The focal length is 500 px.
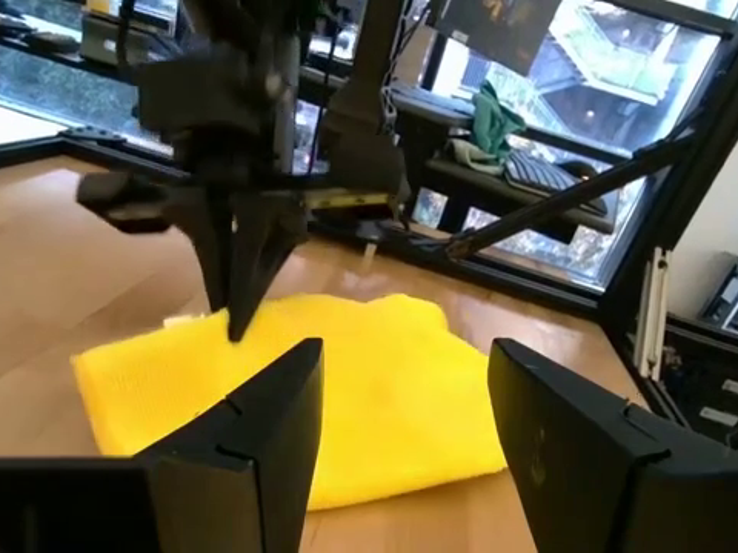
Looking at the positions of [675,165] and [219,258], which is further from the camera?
[675,165]

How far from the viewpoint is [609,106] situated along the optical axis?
2.742 meters

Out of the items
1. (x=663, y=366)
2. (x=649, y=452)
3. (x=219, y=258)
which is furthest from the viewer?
(x=663, y=366)

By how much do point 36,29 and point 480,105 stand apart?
1.704 meters

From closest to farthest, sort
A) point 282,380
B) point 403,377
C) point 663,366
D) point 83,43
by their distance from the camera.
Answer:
point 282,380, point 403,377, point 663,366, point 83,43

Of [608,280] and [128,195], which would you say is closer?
[128,195]

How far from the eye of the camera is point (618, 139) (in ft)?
9.170

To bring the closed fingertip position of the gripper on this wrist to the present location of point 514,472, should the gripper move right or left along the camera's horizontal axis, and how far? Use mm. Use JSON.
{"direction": "right", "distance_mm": 19}

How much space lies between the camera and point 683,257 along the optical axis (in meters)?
2.697

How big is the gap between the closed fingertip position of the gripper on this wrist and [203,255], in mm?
199

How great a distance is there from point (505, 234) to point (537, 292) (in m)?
0.086

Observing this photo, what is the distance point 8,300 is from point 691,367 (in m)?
0.711

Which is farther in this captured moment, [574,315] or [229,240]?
[574,315]

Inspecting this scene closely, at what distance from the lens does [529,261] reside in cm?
69.3

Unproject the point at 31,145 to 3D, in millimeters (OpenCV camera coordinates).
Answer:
(-410, -160, 592)

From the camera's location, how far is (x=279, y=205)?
0.895ft

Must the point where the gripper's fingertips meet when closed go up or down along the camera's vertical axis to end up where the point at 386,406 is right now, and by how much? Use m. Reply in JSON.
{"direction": "down", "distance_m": 0.067}

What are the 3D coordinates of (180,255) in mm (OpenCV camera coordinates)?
(-185, -20, 484)

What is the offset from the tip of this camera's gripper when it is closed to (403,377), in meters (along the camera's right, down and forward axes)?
(0.016, 0.052, 0.244)

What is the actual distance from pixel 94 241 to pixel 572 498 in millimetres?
488

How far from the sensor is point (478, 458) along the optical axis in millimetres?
315

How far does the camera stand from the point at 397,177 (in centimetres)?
27.0

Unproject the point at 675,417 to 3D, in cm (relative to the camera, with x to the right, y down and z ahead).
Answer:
(29.9, 13.7, 48.6)

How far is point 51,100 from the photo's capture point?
312.1 centimetres

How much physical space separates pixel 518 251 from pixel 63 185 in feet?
1.940

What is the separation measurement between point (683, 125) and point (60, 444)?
631mm

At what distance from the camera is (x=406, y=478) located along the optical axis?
0.959 feet
